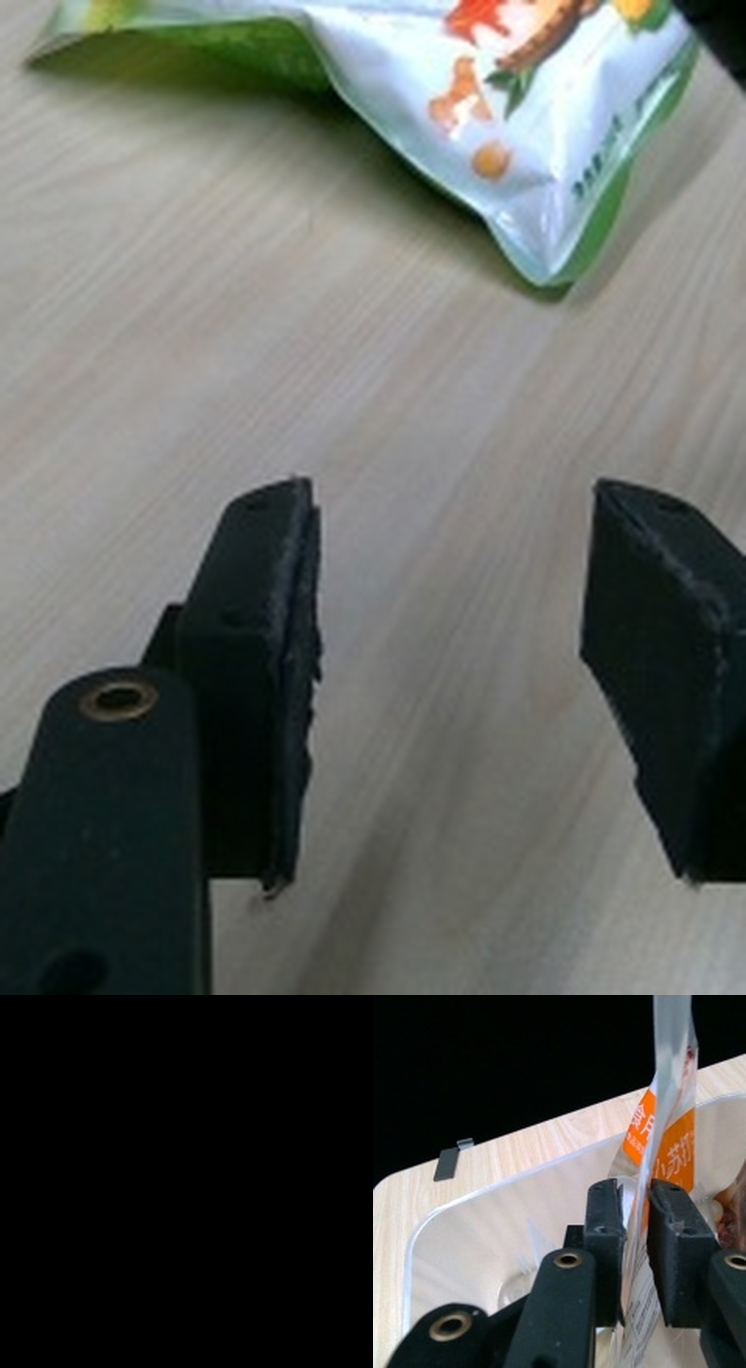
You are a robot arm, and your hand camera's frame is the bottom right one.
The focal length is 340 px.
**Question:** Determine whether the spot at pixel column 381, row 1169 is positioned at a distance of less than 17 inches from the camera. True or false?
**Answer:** False

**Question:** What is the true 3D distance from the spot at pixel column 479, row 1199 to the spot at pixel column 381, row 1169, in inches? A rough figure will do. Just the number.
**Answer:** 35

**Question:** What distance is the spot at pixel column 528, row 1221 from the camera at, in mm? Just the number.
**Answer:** 242

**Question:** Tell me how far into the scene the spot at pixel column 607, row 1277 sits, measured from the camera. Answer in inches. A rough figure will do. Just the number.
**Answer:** 3

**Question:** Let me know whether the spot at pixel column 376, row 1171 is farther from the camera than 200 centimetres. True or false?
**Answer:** False

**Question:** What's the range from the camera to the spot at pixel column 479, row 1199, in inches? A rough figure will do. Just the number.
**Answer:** 9

